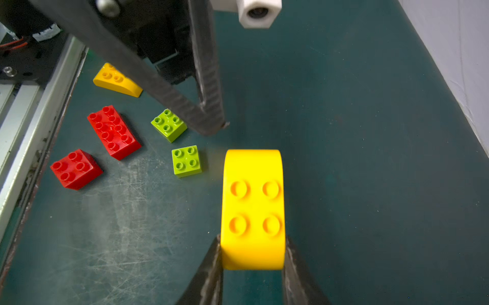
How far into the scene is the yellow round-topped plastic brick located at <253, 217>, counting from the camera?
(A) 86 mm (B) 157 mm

A

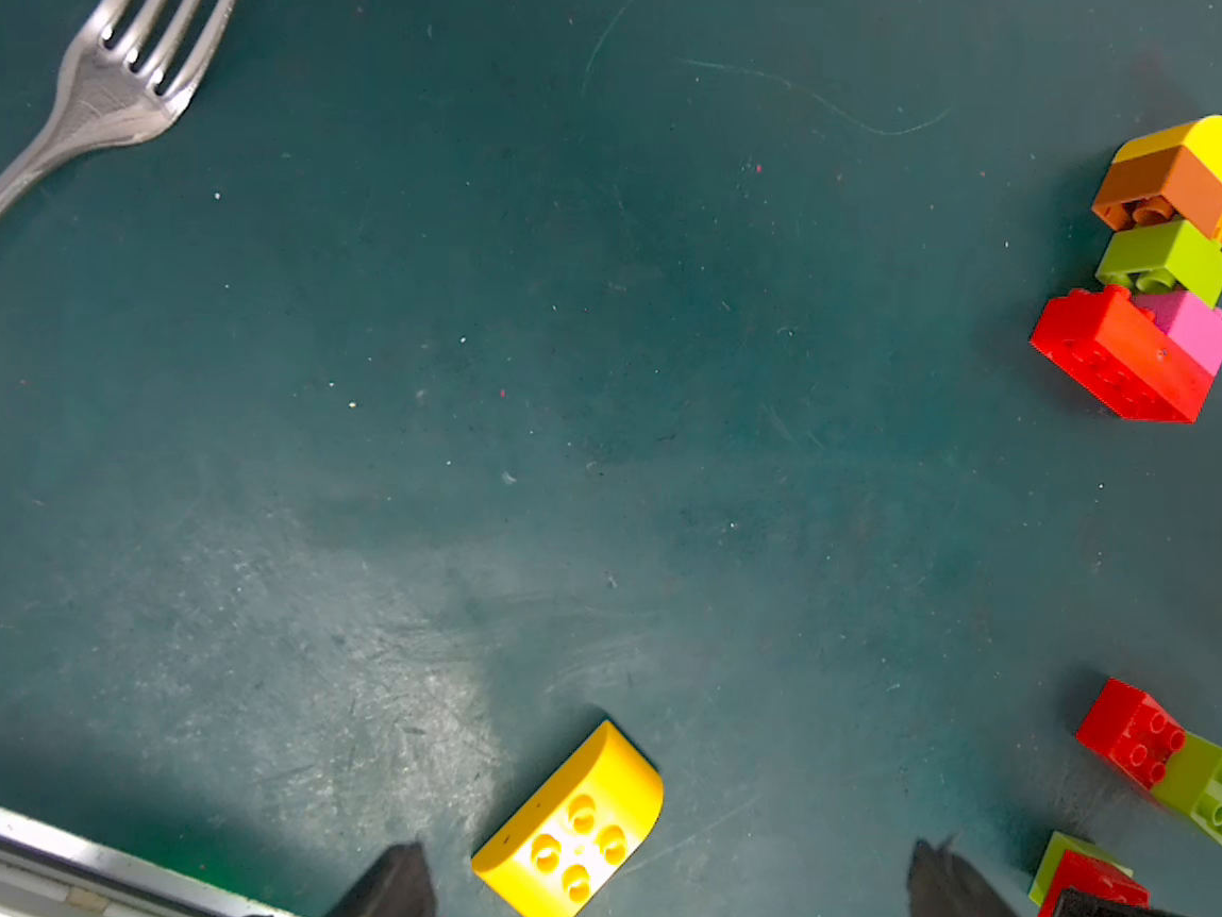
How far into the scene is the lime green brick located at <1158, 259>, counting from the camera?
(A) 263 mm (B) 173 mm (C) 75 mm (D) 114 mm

A

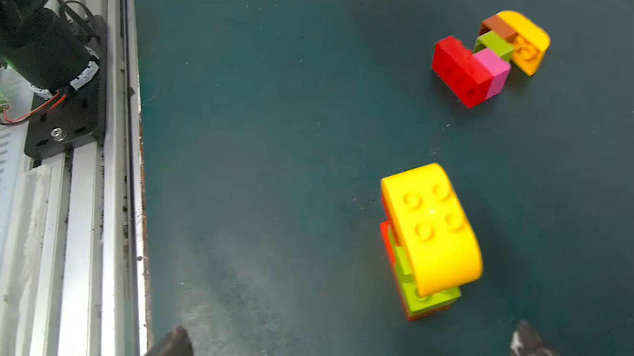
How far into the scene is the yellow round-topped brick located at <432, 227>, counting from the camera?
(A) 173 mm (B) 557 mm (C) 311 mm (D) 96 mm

A

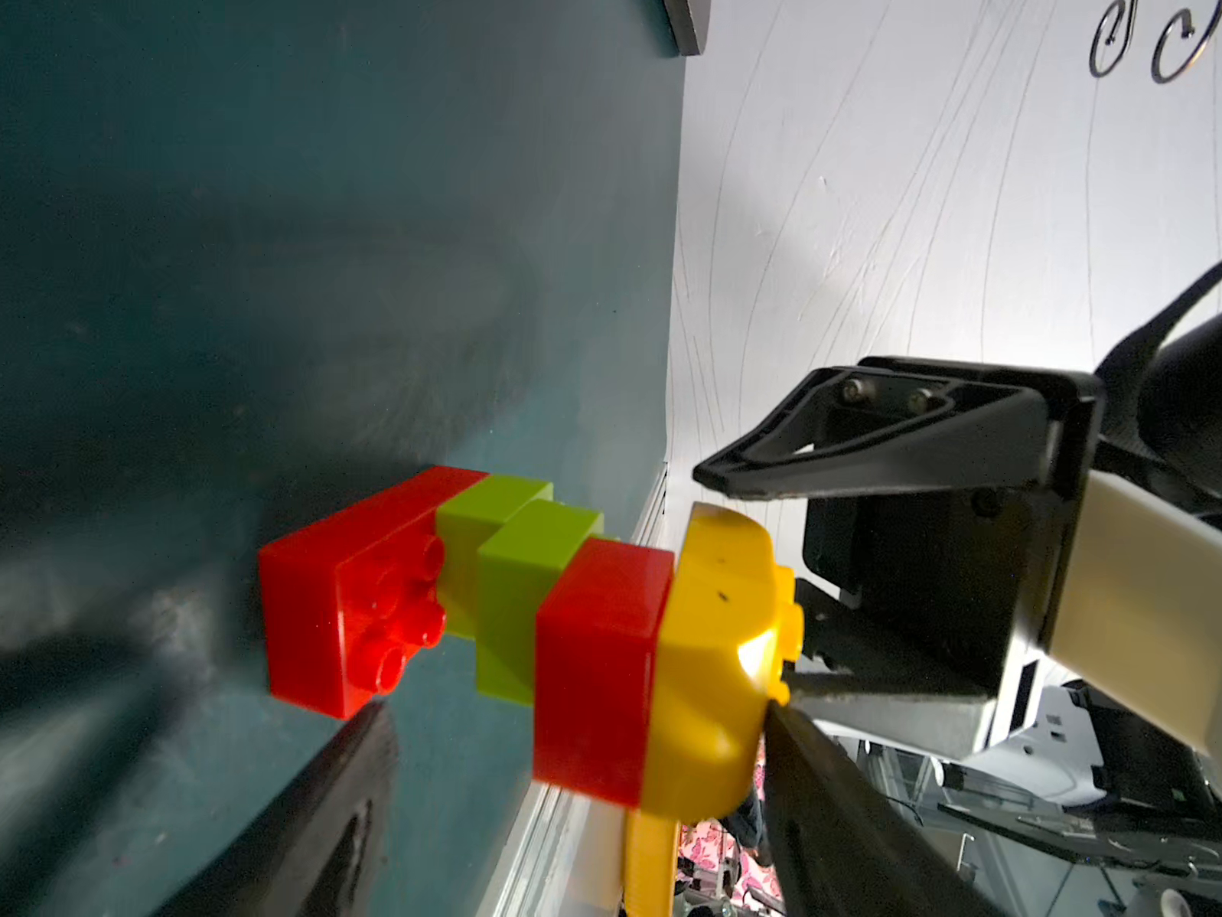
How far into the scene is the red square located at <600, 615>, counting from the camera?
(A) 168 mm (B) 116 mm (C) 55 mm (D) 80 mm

D

